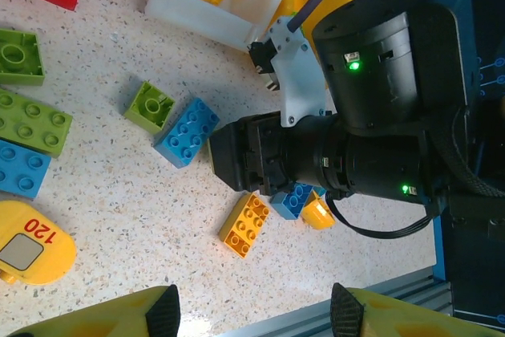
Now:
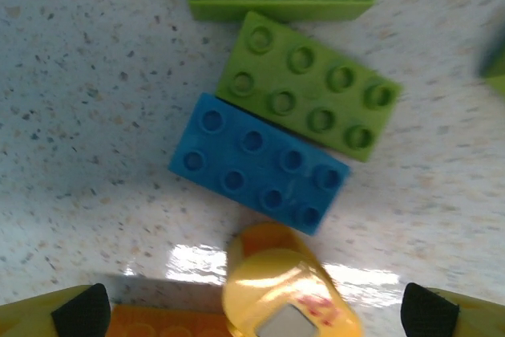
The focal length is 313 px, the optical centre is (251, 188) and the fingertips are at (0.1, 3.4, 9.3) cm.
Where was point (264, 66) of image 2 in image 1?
out of view
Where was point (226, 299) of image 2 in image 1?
out of view
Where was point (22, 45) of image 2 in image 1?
out of view
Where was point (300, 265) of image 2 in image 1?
[23, 208]
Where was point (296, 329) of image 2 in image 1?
[27, 249]
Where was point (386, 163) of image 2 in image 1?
[82, 160]
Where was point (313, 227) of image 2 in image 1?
[34, 193]
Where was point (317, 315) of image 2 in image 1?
[41, 237]
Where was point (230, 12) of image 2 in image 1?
out of view
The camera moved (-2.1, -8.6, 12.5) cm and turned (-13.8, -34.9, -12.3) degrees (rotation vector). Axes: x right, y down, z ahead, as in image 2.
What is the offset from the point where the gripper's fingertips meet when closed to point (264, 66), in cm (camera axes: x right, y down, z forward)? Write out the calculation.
Match in image 1: out of view, so can't triangulate
Depth ~ 11.0 cm
Right of the camera = (x - centre x) * depth / focal length = (264 - 251) * 11.0 / 313 = 0.5 cm
Down from the camera = (y - centre y) * depth / focal length = (66 - 188) * 11.0 / 313 = -4.3 cm
Offset = (right, down, depth) - fingertips = (0.5, -4.3, 11.0) - (0.1, 3.4, 9.3) = (0.4, -7.7, 1.7) cm
Between the fingers? no
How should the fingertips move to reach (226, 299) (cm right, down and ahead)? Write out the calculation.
Match in image 1: out of view, so can't triangulate
Depth ~ 11.5 cm
Right of the camera = (x - centre x) * depth / focal length = (226 - 251) * 11.5 / 313 = -0.9 cm
Down from the camera = (y - centre y) * depth / focal length = (299 - 188) * 11.5 / 313 = 4.1 cm
Offset = (right, down, depth) - fingertips = (-0.9, 4.1, 11.5) - (0.1, 3.4, 9.3) = (-1.0, 0.7, 2.2) cm
Between the fingers? no
